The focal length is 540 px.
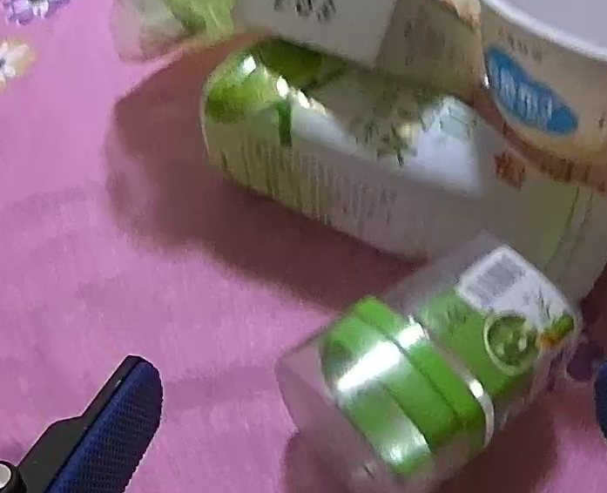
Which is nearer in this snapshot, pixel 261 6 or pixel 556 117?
pixel 556 117

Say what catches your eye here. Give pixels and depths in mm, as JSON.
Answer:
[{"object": "white bowl", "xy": [595, 51], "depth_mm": 124}, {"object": "large green-and-white bottle", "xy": [377, 165], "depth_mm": 165}, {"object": "green label", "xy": [429, 384], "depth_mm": 116}, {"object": "white carton", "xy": [342, 3], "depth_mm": 162}]

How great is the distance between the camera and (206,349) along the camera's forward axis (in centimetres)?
17.9

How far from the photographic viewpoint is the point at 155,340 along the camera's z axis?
18.1cm

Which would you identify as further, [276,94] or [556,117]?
[276,94]

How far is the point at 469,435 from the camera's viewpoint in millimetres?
116

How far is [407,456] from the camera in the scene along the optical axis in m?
0.111

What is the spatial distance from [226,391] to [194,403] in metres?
0.011

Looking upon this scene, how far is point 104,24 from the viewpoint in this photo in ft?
1.076

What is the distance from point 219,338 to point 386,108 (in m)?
0.096

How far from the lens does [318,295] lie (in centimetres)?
19.1

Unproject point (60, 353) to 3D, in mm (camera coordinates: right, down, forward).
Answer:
(-89, 39, 179)

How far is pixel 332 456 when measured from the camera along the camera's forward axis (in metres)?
0.143

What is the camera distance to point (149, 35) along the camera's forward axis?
0.228m

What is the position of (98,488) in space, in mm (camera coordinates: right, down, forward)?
(-37, 43, 84)

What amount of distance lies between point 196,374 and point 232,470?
35 millimetres

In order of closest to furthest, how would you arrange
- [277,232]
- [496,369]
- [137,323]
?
[496,369] → [137,323] → [277,232]

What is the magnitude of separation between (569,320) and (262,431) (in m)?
0.096
